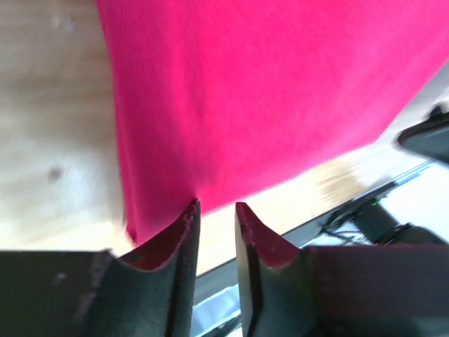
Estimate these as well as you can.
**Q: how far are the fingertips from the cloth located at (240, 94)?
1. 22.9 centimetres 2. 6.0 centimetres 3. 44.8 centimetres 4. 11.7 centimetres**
2.

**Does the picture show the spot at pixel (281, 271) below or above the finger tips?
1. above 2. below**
2.

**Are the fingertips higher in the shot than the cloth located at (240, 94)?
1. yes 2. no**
2.

